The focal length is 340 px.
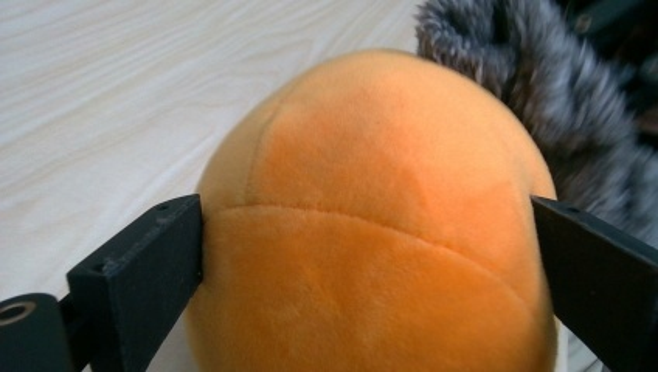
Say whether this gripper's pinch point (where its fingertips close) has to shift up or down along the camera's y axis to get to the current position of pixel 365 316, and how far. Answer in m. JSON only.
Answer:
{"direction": "down", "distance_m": 0.019}

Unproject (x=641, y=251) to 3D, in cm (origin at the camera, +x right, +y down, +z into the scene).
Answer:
(6.0, 1.3, 6.4)

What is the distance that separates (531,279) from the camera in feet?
0.24

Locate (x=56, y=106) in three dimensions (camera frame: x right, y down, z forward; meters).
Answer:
(-0.141, -0.041, 0.172)

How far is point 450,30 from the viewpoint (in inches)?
4.33

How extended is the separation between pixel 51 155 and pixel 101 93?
4.6cm

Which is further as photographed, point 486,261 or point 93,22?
point 93,22

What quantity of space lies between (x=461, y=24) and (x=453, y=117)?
0.163ft

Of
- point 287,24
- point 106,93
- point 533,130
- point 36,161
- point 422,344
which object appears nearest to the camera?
point 422,344

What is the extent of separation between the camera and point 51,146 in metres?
0.16

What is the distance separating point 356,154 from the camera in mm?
76

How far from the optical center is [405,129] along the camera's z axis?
2.98 inches

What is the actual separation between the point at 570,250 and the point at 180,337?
0.12 meters

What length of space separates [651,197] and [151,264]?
0.14 metres

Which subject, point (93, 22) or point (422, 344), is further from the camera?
point (93, 22)

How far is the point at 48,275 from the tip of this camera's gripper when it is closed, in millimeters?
123

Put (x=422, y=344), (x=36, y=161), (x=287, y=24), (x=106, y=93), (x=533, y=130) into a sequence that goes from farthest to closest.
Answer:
(x=287, y=24) > (x=106, y=93) > (x=36, y=161) > (x=533, y=130) > (x=422, y=344)

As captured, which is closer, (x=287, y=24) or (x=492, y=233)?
(x=492, y=233)

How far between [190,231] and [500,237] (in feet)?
0.24

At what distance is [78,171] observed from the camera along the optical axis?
15.7 centimetres

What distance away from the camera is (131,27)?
221 millimetres

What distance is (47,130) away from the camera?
163mm

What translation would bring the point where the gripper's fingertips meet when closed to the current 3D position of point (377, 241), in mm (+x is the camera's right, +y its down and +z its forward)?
(1, 4, -42)

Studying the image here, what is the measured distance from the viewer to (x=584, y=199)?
10.7cm

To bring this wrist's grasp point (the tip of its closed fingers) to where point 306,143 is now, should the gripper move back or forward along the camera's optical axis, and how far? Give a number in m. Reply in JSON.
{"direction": "back", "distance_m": 0.033}

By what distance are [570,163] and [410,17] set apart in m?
0.29

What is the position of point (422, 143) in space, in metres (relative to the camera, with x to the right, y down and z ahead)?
(0.021, -0.010, 0.075)
